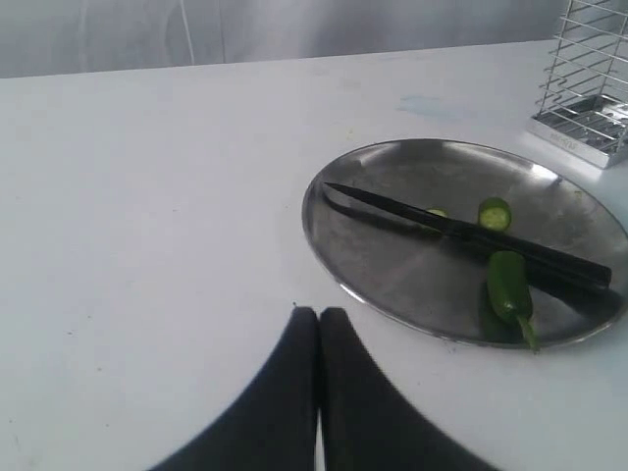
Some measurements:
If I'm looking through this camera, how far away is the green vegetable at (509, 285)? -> approximately 0.323 meters
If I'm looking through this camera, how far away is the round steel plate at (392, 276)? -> approximately 0.349 meters
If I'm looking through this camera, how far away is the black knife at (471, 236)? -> approximately 0.382 meters
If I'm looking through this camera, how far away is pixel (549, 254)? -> approximately 0.363 meters
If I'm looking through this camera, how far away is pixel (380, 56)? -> approximately 0.783 meters
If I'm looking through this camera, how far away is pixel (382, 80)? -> approximately 0.689 meters
